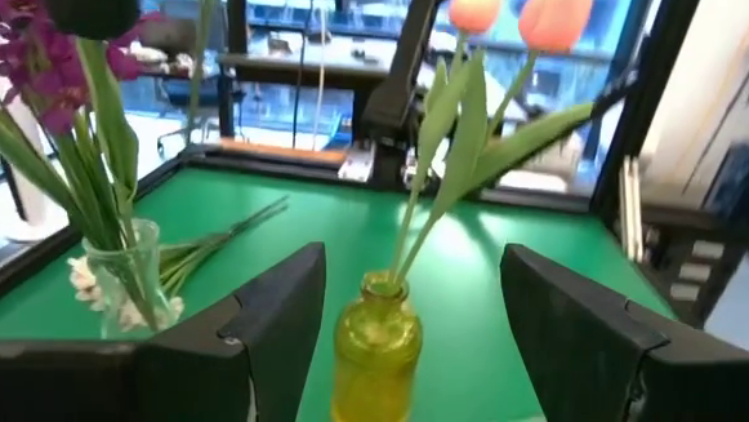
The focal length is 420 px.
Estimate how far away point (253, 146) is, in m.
0.842
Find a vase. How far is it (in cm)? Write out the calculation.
Location: (379, 324)
Edges: (335, 345), (421, 350)
Size in pixels = √((421 - 335)² + (350 - 345)²) = 86 px
Actual size ≈ 5.9 cm
Distance from the camera = focal length × actual size / size in pixels = 420 × 5.9 / 86 = 28.8 cm
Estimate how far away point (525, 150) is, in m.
0.228
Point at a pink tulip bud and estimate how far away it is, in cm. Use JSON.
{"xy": [557, 9], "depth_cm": 18.8}
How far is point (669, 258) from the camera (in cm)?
70.2
